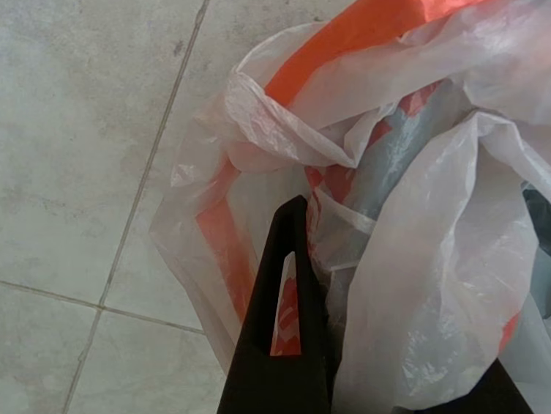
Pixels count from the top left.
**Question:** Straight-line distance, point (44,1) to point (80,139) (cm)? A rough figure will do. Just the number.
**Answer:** 9

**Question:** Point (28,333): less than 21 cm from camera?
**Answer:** no

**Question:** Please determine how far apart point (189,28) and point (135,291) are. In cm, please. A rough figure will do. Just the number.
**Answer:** 20

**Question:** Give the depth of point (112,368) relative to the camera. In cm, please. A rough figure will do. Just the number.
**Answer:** 37

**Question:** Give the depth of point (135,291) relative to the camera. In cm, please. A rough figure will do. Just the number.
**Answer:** 36

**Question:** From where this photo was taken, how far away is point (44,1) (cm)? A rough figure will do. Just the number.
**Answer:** 32

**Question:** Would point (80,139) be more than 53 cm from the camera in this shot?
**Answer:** no

